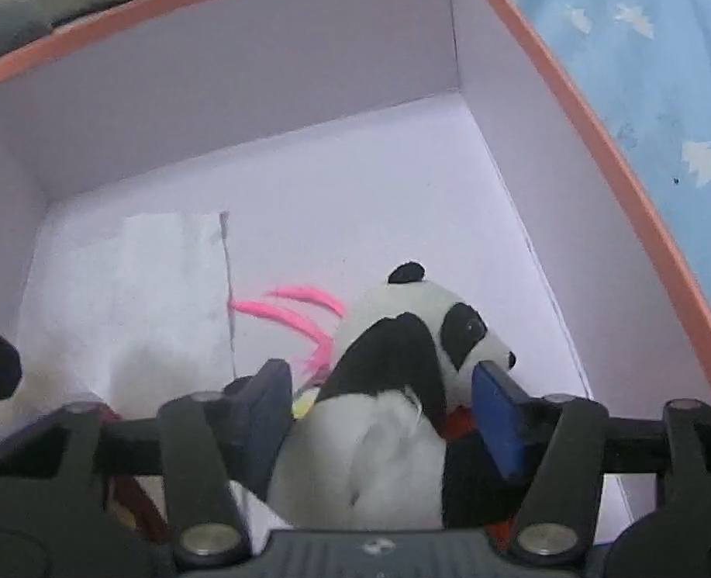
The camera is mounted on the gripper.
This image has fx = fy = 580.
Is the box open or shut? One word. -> Open
What is the depth value of the panda near (412, 377) (cm)? Just the number. -> 12.7
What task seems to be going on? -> The gripper seems to be picking up or placing a stuffed panda in a box.
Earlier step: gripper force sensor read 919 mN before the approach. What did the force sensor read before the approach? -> The force sensor read 919 mN before the approach.
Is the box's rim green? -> No, the box's rim is orange.
